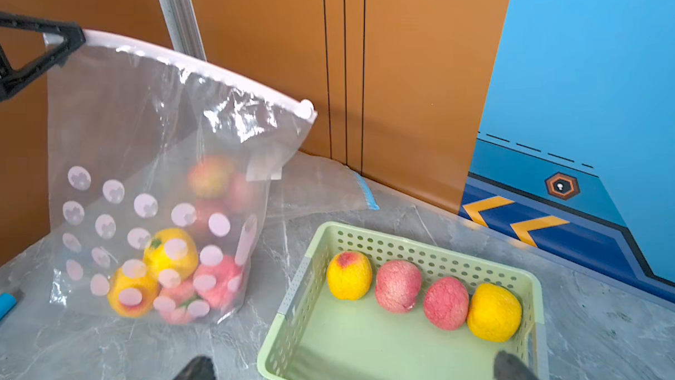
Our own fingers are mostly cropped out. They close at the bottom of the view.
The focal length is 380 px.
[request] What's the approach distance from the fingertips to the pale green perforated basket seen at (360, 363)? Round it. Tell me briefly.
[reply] About 26 centimetres, forward only.
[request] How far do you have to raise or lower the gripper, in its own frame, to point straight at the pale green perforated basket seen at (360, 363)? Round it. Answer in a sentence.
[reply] It's 34 centimetres down in the gripper's frame.
